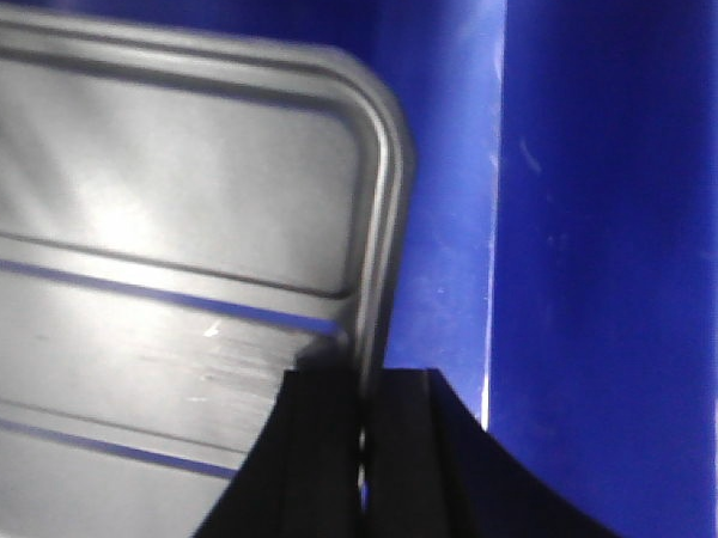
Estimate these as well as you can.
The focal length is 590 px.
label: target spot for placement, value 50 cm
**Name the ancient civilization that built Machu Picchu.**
Machu Picchu was built by the Inca.

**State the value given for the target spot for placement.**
50 cm

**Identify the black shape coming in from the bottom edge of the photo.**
It appears to be the gripper's fingers or jaws.

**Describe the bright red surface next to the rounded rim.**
The surface next to the rounded rim is blue, not red.

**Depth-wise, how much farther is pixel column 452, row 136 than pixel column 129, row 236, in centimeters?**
22.4 centimetres.

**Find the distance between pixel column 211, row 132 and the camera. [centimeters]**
11.0 centimetres.

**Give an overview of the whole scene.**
A blurry close-up shows a silver-grey object with a raised, rounded rim and a bar across it, on the left of the view. Blue surfaces lie beyond it with a thin pale line running through them, and dark gripper parts reach in from the bottom.

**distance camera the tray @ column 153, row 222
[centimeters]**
11.6 centimetres.

